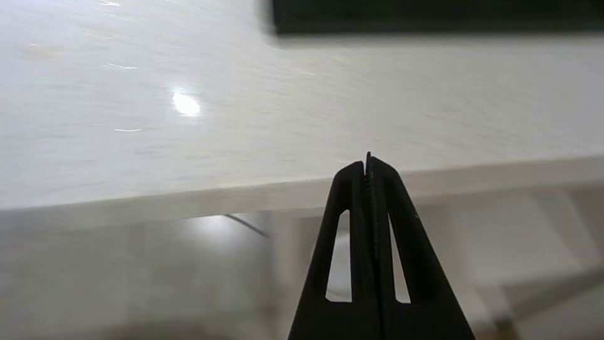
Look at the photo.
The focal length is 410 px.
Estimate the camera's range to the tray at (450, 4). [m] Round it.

0.37 m

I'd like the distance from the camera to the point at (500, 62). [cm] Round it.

35 cm

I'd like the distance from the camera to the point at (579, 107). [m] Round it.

0.32 m

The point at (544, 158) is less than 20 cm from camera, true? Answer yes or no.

No

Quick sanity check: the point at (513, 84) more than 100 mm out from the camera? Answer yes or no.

Yes

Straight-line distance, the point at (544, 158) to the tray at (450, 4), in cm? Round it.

17 cm

